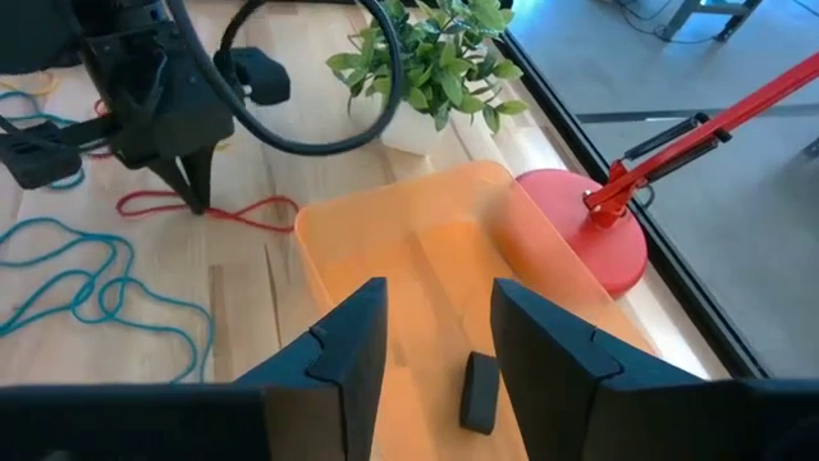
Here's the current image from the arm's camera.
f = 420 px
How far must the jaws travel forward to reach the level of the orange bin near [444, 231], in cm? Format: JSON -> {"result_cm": 26.5}
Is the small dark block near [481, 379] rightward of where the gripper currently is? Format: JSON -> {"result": true}
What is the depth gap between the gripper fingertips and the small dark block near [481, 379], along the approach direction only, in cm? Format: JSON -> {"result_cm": 13.9}
